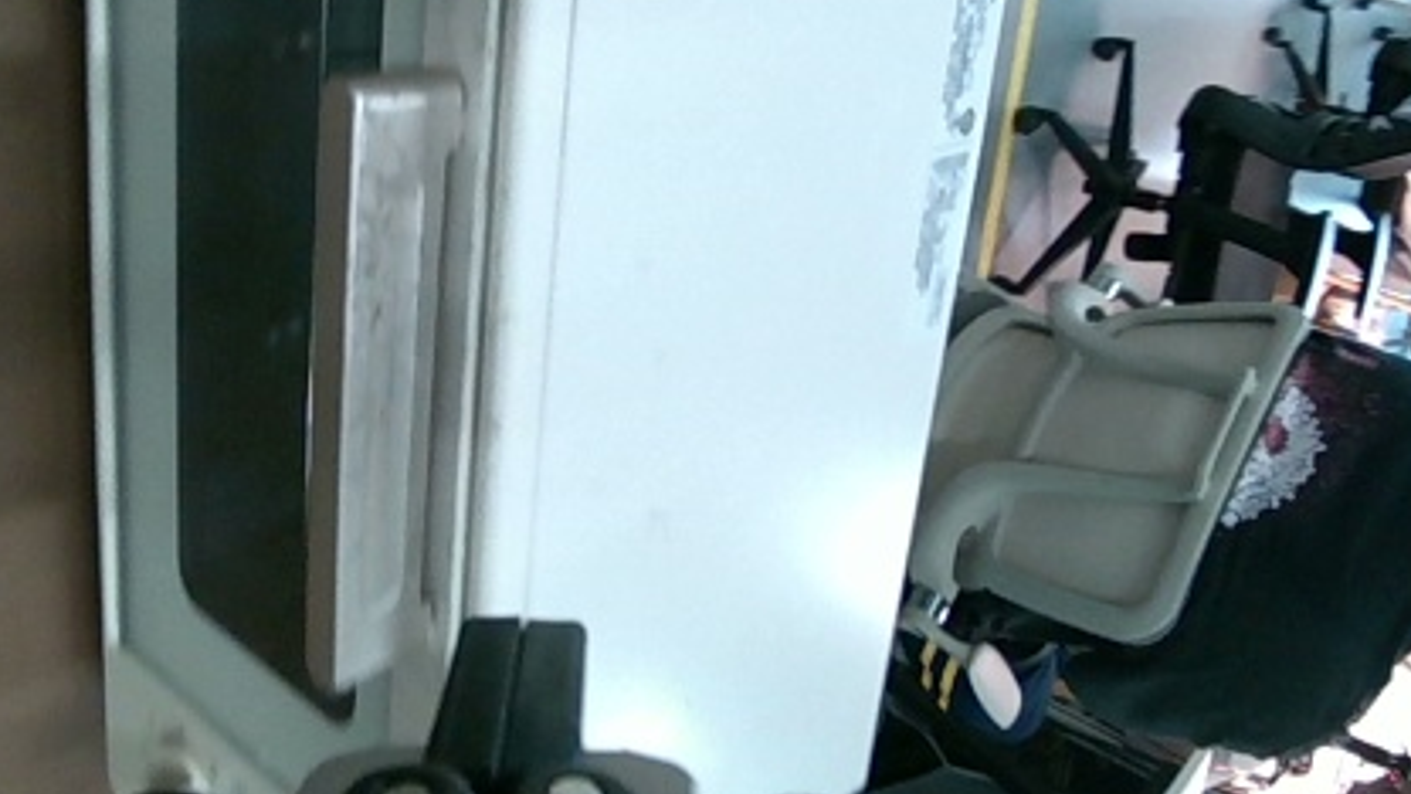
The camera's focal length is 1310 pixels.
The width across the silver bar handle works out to 0.025 metres.
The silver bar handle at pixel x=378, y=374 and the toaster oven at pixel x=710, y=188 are 0.090 metres apart.
